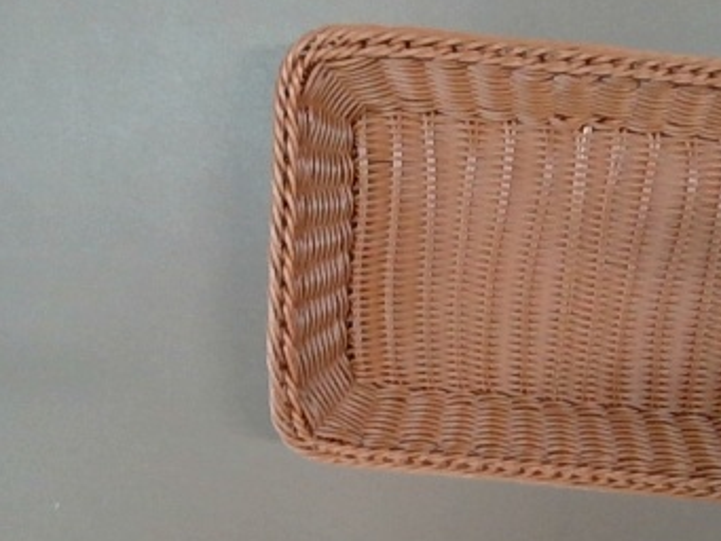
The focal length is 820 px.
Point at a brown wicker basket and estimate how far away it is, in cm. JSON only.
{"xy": [599, 267], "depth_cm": 51.5}
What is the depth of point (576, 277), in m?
0.52
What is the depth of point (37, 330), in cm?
53.5
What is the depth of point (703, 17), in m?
0.48
